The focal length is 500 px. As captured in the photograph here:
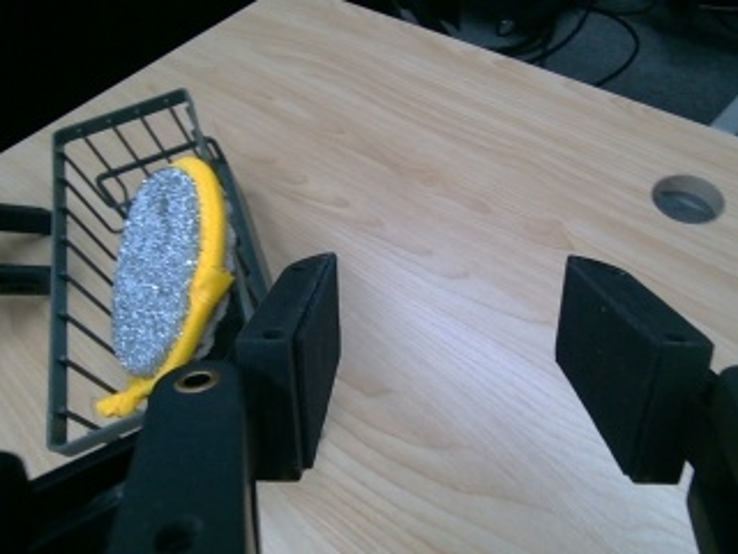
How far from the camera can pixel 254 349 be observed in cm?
7.4

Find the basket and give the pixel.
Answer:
(95,139)

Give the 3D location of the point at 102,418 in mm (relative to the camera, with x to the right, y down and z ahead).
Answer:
(-166, 89, 328)

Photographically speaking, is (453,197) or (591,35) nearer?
(453,197)

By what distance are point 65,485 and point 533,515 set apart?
245 mm

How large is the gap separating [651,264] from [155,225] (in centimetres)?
30.5

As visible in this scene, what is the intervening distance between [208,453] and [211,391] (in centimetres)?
1.2

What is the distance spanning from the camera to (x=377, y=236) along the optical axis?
379 millimetres

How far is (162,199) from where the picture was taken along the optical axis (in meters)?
0.252

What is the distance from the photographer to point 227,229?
0.236 metres

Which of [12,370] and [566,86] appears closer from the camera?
[12,370]

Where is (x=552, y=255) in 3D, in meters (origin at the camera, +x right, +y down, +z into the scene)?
(0.129, -0.015, 0.343)

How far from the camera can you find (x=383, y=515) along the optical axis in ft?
0.877

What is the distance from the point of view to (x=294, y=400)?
0.248 feet

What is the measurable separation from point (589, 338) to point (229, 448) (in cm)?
6.4

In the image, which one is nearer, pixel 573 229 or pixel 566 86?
pixel 573 229

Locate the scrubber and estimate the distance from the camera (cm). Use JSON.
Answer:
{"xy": [157, 271], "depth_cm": 24.4}

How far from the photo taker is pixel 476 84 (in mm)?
468

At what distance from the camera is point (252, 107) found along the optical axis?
502 millimetres
